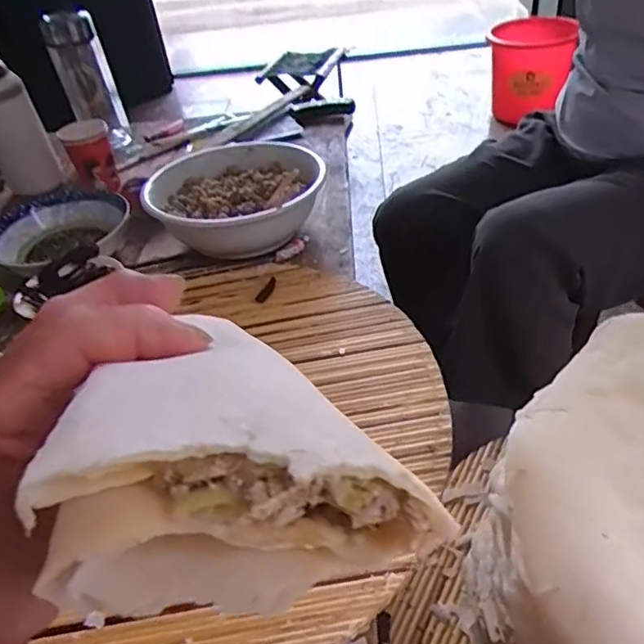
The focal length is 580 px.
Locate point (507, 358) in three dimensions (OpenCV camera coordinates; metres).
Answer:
(0.241, 0.047, 0.744)

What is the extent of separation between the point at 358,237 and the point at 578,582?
141.0cm

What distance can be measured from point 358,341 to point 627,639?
32.5 centimetres

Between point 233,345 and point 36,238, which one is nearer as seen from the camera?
point 233,345

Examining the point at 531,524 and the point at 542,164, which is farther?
the point at 542,164

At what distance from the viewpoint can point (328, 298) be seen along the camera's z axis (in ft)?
2.026

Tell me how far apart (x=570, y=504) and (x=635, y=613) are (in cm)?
6.5

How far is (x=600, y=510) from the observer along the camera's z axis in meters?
0.337

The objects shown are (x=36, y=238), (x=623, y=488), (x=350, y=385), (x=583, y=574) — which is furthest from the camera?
(x=36, y=238)

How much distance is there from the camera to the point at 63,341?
0.174 meters

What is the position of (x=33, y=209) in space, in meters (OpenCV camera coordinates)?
(-0.424, -0.165, 0.863)

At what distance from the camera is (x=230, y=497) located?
10.7 centimetres

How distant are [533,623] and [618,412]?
0.493 ft

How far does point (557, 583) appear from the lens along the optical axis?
319 millimetres

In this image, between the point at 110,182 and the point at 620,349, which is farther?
the point at 110,182

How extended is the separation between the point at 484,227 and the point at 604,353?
0.318 meters

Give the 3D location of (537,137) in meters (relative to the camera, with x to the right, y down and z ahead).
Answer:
(0.358, -0.305, 0.964)

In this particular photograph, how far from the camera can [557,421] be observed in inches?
15.12

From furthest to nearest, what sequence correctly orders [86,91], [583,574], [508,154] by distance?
[86,91]
[508,154]
[583,574]

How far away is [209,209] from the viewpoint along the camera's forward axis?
0.751 m

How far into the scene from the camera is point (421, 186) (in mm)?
913

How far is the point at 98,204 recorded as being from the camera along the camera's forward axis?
2.739ft

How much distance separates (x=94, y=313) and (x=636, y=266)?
767 mm
